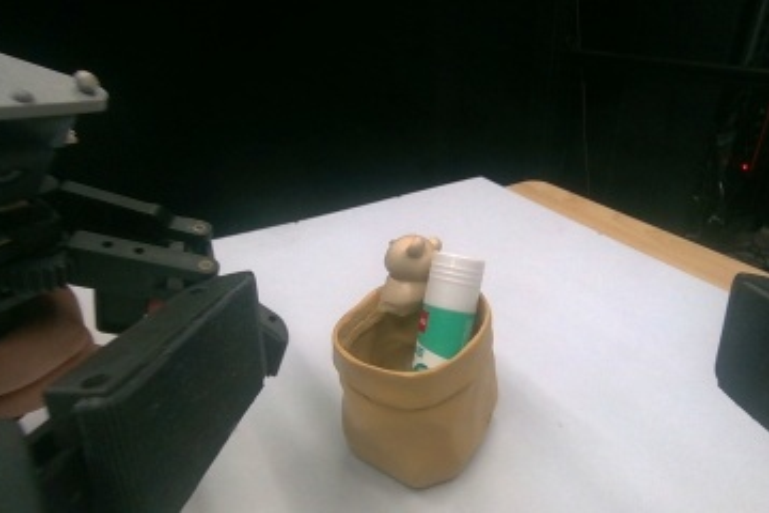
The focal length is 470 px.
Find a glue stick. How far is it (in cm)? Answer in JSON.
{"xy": [456, 272], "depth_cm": 21.4}
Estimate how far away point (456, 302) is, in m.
0.213
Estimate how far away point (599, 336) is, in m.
0.326
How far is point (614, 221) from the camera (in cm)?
54.0
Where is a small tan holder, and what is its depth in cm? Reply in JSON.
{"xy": [417, 413], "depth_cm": 19.6}
